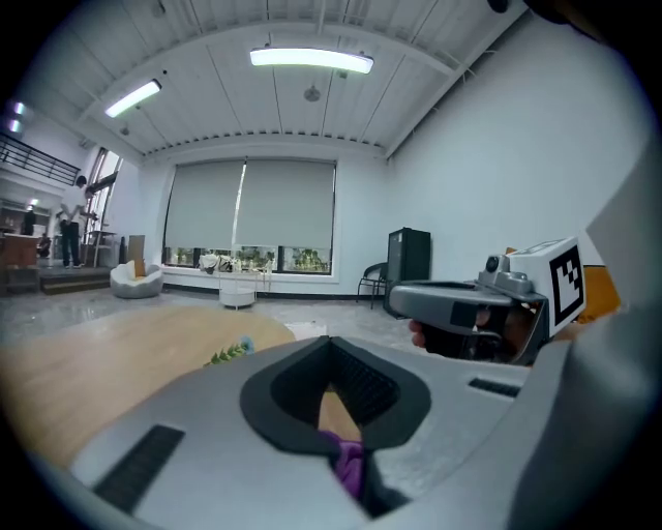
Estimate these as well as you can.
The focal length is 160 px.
Quick one: depth of the surface at (308,319)? In cm, please. Answer in JSON. -> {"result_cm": 164}
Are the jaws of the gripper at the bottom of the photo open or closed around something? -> The jaws look closed on something purple.
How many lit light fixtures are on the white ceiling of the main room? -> There are two lit light fixtures on the ceiling.
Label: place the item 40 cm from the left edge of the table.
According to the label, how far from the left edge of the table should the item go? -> 40 cm
How far does the spot at (229,353) lie from the point of view of this shot? In cm, please. Answer in JSON. -> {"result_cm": 20}
How far from the surface at (308,319) is the spot at (229,353)? In cm, please. Answer in JSON. -> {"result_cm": 152}
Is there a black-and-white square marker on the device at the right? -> Yes, there is.
How far back from the lens is the surface at (266,181)? In cm, please. Answer in JSON. -> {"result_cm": 256}
